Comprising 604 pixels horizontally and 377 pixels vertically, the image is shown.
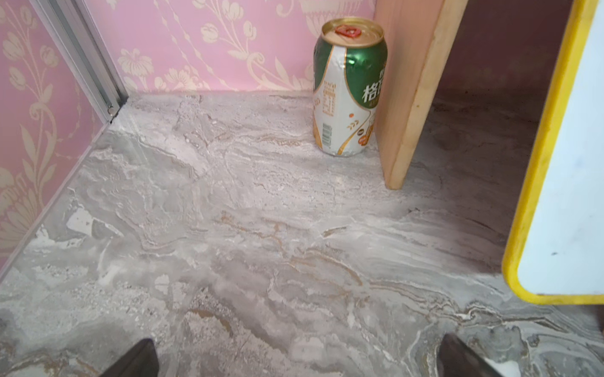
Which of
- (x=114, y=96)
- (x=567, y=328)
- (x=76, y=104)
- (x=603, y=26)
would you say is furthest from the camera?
(x=114, y=96)

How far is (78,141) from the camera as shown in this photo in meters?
0.386

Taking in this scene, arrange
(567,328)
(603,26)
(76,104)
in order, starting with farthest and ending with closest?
(76,104), (567,328), (603,26)

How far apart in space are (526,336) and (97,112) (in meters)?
0.549

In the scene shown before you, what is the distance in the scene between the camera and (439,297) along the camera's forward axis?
220 mm

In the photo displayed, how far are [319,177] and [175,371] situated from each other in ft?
0.640

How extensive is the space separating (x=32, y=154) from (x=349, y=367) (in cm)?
39.1

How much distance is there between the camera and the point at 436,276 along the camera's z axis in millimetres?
230

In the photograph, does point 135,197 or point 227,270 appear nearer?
point 227,270

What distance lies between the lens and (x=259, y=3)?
35.8 centimetres

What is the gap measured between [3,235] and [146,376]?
32.8 centimetres

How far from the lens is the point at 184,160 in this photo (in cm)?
31.8

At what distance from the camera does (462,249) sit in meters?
0.246

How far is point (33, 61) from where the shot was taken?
32.1 cm

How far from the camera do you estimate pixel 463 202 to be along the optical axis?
277mm

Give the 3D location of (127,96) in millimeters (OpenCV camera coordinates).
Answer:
(-270, -134, 440)

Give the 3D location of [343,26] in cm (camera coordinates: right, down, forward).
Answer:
(3.6, -13.3, 25.3)

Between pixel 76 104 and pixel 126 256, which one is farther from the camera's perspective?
pixel 76 104

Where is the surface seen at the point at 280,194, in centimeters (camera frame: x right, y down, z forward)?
(-2.2, 0.5, 28.6)

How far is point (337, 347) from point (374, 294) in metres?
0.047

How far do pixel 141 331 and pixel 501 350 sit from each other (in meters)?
0.252

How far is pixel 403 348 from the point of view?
198 mm

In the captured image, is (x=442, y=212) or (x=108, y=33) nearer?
(x=442, y=212)
